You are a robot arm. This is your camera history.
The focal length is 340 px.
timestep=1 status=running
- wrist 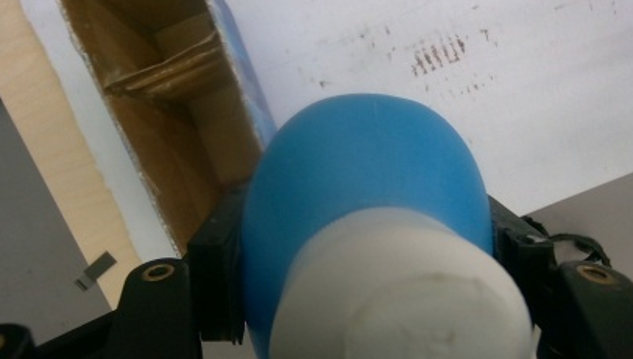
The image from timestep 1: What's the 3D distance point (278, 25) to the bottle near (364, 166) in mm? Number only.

387

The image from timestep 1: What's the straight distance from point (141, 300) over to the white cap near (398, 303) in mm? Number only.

48

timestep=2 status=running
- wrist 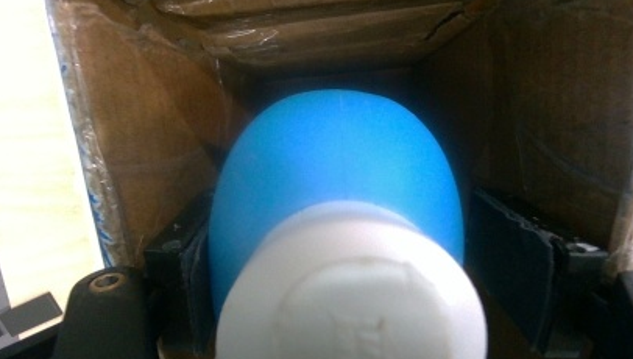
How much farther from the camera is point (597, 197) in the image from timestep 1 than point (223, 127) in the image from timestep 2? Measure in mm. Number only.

979

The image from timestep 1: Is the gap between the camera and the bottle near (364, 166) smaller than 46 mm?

no

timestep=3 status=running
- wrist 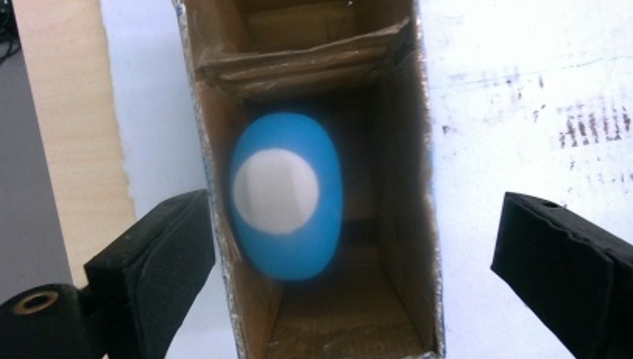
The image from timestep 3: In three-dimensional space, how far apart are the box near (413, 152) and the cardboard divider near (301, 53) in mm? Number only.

73

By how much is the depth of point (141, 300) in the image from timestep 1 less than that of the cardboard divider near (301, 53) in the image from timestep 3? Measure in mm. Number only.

101

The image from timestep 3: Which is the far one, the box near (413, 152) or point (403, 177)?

point (403, 177)

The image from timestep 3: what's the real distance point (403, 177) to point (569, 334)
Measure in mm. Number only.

128

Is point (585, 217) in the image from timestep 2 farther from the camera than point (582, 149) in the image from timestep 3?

no

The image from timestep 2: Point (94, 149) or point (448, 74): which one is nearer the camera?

point (94, 149)

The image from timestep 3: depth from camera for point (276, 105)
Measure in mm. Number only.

277

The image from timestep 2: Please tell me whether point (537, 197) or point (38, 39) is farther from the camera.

point (38, 39)

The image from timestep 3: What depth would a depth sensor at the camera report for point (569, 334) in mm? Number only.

69

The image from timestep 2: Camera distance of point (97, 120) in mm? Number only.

63

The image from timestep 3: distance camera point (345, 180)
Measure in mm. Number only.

324

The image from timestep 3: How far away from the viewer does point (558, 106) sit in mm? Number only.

323

